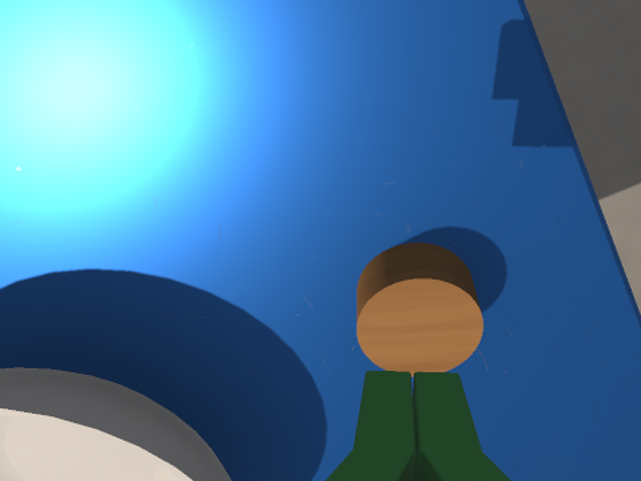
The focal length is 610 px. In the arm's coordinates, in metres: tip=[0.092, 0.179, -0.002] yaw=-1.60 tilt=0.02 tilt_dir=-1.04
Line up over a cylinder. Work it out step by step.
Cylinder: pixel (418, 309)
Going straight down, the gripper lands at: (392, 201)
Gap right in the image ≈ 0.009 m
Gap up in the image ≈ -0.030 m
Image right, in the arm's axes = (cos(yaw), sin(yaw)) = (cos(-1.60), sin(-1.60)) = (-0.029, -1.000)
Image up, in the arm's axes = (-sin(yaw), cos(yaw)) = (1.000, -0.029)
Move = gap right · image right + gap up · image up = 0.009 · (-0.029, -1.000) + (-0.030) · (1.000, -0.029) = (-0.030, -0.008) m
Target = tip + move = (0.092, 0.179) + (-0.030, -0.008) = (0.062, 0.171) m
Length of the move = √((-0.030)² + (-0.008)²) = 0.031 m
Lined up before the move (within 0.02 m)? 0.031 ≥ 0.02, so no
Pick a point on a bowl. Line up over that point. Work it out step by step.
Bowl: pixel (16, 456)
Going straight down, the gripper lands at: (392, 201)
Gap right in the image ≈ -0.156 m
Gap up in the image ≈ -0.126 m
Image right, in the arm's axes = (cos(yaw), sin(yaw)) = (cos(-1.60), sin(-1.60)) = (-0.029, -1.000)
Image up, in the arm's axes = (-sin(yaw), cos(yaw)) = (1.000, -0.029)
Move = gap right · image right + gap up · image up = -0.156 · (-0.029, -1.000) + (-0.126) · (1.000, -0.029) = (-0.121, 0.160) m
Target = tip + move = (0.092, 0.179) + (-0.121, 0.160) = (-0.029, 0.339) m
Length of the move = √((-0.121)² + 0.160²) = 0.201 m
Lined up before the move (within 0.02 m)? 0.201 ≥ 0.02, so no
